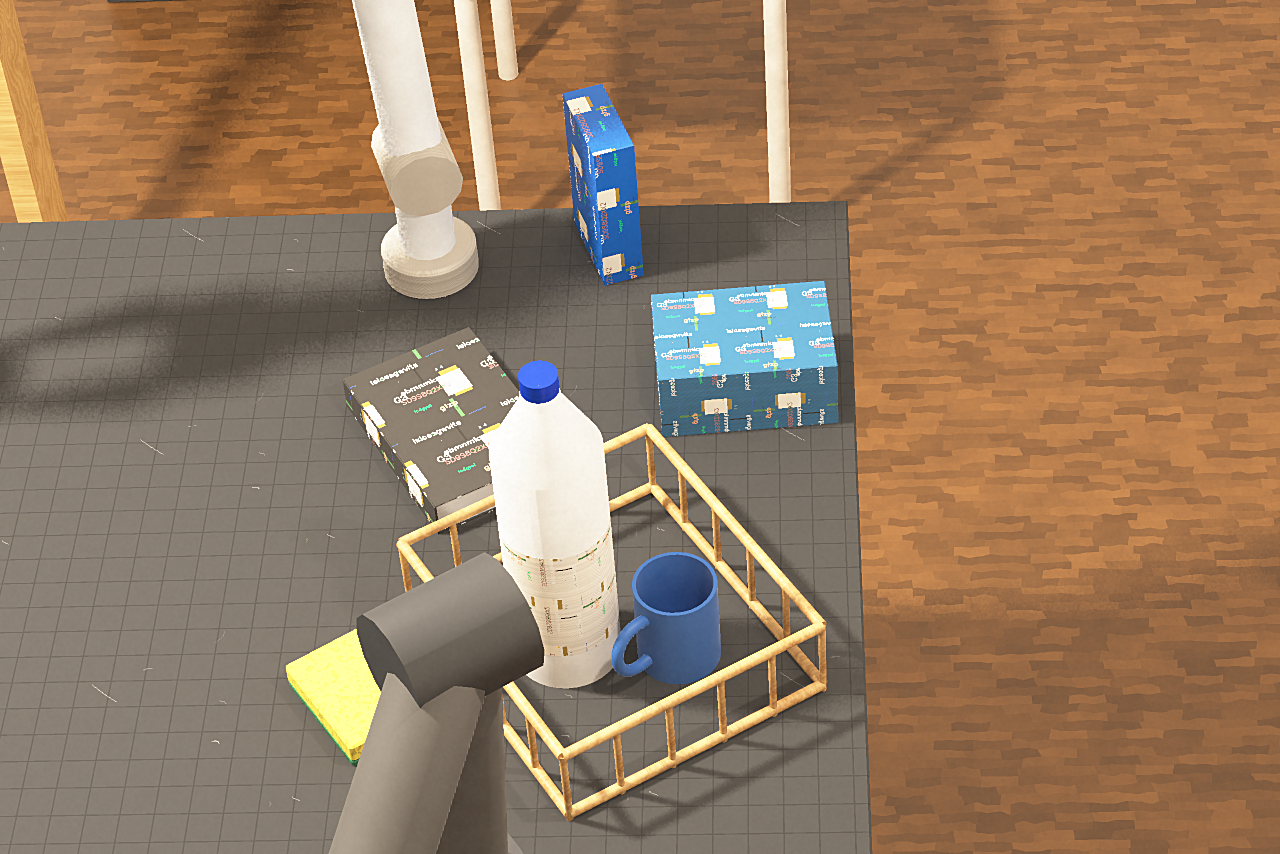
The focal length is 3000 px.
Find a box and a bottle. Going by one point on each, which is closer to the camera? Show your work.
Box: at (745, 358), depth ~ 258.2 cm
Bottle: at (557, 527), depth ~ 228.9 cm
Comparison: 228.9 < 258.2
Answer: bottle
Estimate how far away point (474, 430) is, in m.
2.590
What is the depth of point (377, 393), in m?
2.629
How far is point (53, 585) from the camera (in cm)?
253.5
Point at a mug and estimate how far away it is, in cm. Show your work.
Position in the image: (672, 620)
Opposite edges: (661, 681), (682, 552)
Apparent size = sqrt((682 - 661)**2 + (681 - 552)**2) = 131 px
Real size ~ 10.6 cm
Depth = focal length * real size / apparent size = 3000 * 10.6 / 131 = 242.7 cm
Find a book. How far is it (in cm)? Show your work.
Position in the image: (436, 420)
Opposite edges: (386, 459), (505, 374)
Apparent size = sqrt((505 - 386)**2 + (459 - 374)**2) = 146 px
Real size ~ 13.4 cm
Depth = focal length * real size / apparent size = 3000 * 13.4 / 146 = 275.3 cm
